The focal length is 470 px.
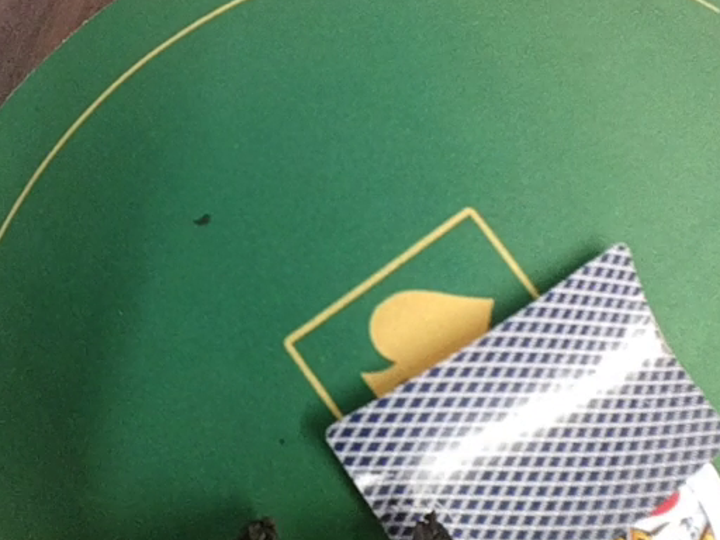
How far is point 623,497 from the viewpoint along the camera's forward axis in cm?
8.9

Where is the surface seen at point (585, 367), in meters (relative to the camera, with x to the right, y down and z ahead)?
(0.052, 0.022, 0.099)

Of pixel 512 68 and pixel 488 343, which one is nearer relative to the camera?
pixel 488 343

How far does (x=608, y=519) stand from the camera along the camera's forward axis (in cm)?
8.8

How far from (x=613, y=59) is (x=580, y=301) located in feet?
0.27

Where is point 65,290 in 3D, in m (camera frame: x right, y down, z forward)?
(-0.079, 0.005, 0.111)

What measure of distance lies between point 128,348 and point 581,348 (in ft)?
0.36

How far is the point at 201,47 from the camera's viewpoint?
12.5 cm

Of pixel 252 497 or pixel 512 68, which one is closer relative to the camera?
pixel 252 497

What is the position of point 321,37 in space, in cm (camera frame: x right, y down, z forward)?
(-1.1, -6.7, 12.5)

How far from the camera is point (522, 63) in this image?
122 millimetres

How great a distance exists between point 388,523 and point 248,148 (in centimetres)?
9.7

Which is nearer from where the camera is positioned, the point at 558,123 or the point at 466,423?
the point at 466,423

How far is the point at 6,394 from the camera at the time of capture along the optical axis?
10.5cm

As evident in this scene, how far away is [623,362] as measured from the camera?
9.8cm

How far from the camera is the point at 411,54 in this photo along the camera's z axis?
0.12m

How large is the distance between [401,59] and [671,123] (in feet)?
0.28

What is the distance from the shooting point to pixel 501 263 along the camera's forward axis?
0.11m

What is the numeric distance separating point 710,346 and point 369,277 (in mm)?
97

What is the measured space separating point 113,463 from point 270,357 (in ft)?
0.17

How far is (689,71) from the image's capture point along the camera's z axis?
0.12 m
